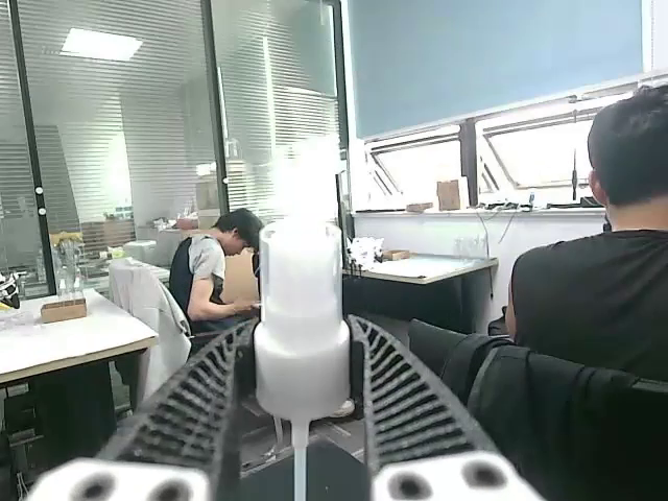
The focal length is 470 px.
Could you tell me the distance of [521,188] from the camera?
2442mm

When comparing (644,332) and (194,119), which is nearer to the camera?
(644,332)

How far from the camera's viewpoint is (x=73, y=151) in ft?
7.700

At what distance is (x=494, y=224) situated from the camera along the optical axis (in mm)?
2520

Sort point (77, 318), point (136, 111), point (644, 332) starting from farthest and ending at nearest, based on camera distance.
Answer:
1. point (136, 111)
2. point (77, 318)
3. point (644, 332)

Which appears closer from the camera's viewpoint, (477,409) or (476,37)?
(477,409)

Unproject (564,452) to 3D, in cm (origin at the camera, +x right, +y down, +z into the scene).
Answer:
(34.1, 30.1, 68.4)

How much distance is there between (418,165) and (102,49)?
1.866 meters

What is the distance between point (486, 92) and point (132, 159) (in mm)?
1888

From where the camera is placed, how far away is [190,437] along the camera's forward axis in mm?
85

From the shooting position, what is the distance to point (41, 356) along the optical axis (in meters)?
1.298

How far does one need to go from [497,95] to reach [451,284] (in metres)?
1.004

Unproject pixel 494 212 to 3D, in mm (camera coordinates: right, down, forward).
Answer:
(882, -168, 2508)

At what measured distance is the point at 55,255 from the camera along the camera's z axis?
230.8 cm

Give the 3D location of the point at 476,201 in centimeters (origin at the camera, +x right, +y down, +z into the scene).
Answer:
(82.9, -23.4, 263.5)

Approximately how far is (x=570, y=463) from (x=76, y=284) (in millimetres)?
1947

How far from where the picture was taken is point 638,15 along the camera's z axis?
189.5 cm

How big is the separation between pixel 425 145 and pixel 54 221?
2.079 meters

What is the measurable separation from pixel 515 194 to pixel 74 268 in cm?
213.9

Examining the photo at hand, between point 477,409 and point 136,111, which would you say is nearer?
point 477,409

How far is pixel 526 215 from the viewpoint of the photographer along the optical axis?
238.5 centimetres

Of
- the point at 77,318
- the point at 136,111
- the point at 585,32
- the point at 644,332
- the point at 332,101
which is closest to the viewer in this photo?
the point at 644,332

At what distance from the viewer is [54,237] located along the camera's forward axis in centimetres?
230.6
